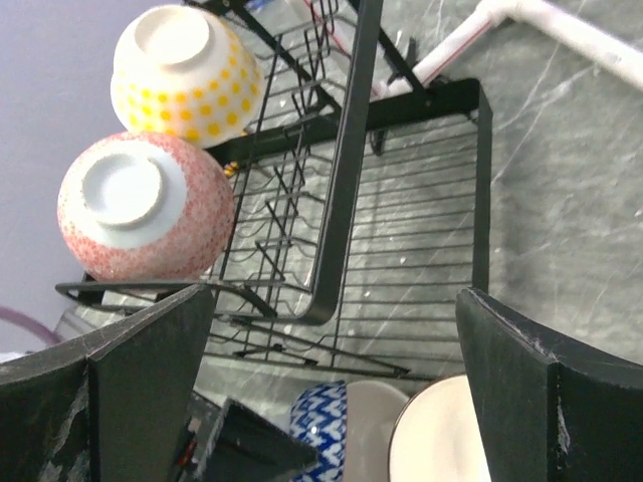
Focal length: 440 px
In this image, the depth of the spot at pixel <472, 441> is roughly 24.1 centimetres.
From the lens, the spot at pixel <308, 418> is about 34.6 centimetres away.
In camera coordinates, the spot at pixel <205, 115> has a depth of 32.5 centimetres.
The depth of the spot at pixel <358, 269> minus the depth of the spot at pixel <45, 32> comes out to -26.0 centimetres.
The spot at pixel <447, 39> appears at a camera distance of 49.3 centimetres.
